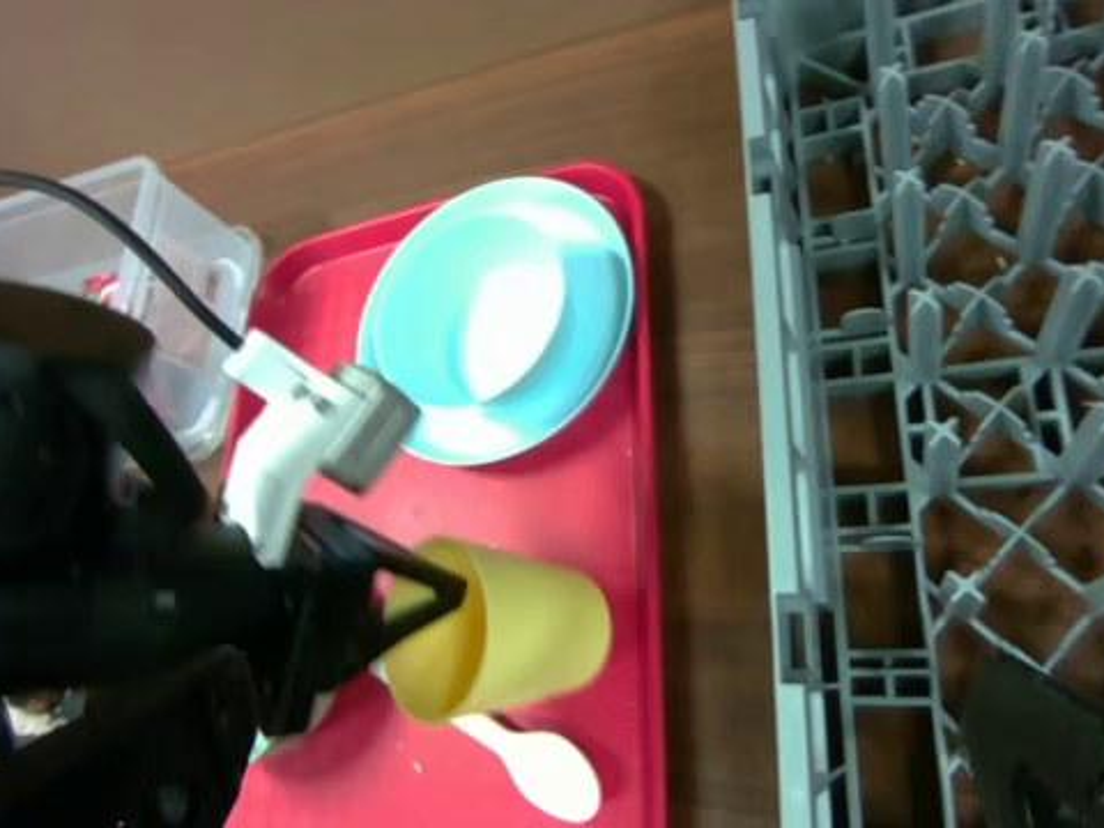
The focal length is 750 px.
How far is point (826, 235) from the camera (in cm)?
38.2
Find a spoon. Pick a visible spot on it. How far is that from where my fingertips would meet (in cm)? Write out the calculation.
Where the fingertips would meet: pixel (607, 686), depth ≈ 9.5 cm
Spoon: pixel (548, 767), depth ≈ 35.5 cm
Ahead = object depth − fingertip depth = 35.5 − 9.5 = 26.0 cm
Right of the fingertips ≈ -2.9 cm
Down from the fingertips ≈ 13.5 cm
Straight-line distance = √(ahead² + right² + down²) = √(26.0² + (-2.9)² + 13.5²) = 29.4 cm
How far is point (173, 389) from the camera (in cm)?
48.9
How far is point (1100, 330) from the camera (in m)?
0.324
